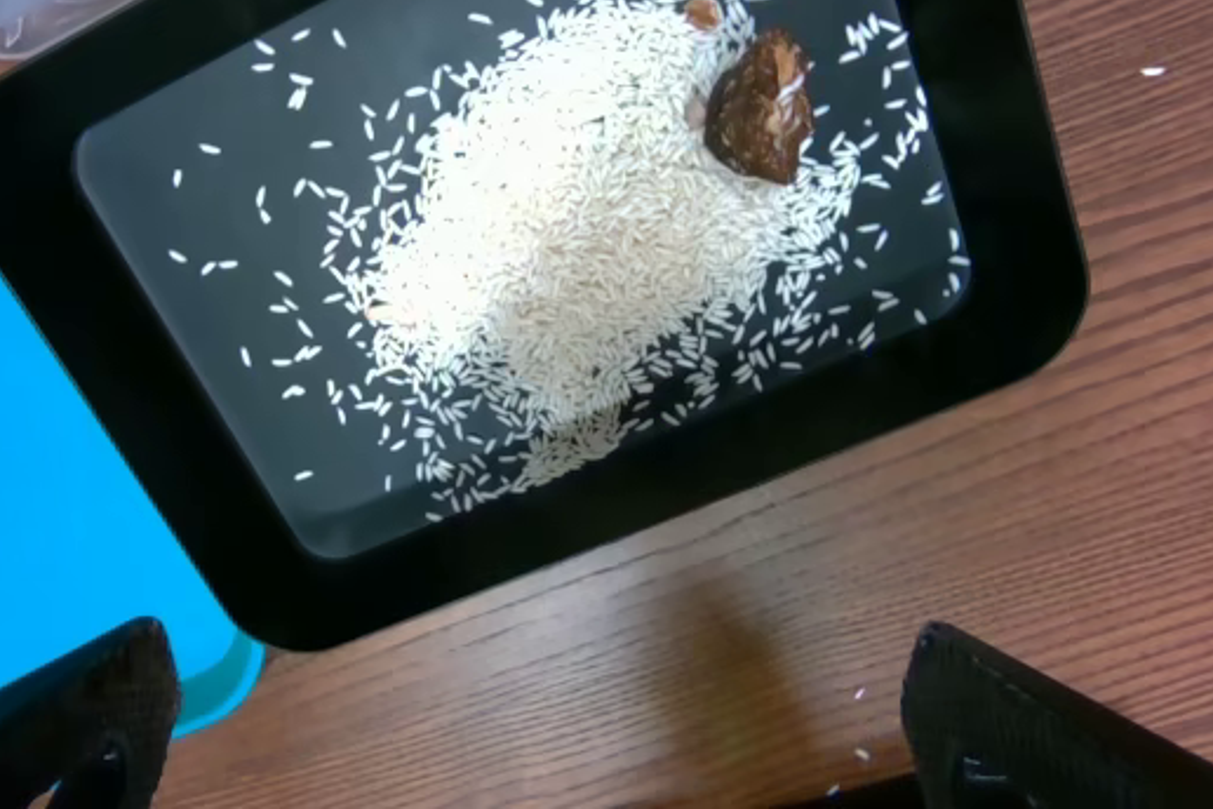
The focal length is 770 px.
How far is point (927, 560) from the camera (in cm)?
27.4
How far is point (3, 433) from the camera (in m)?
0.265
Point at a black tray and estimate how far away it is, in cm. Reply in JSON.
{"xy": [311, 586], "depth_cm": 27.0}
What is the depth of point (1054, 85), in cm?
22.5
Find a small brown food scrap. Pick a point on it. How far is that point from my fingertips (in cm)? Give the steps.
Where the fingertips would meet: at (535, 663), depth ≈ 9.5 cm
Small brown food scrap: at (760, 114), depth ≈ 20.4 cm
Ahead = object depth - fingertip depth = 20.4 - 9.5 = 10.9 cm
Right of the fingertips ≈ 6.0 cm
Down from the fingertips ≈ -10.7 cm
Total distance = sqrt(ahead^2 + right^2 + down^2) = sqrt(10.9^2 + 6.0^2 + (-10.7)^2) = 16.4 cm
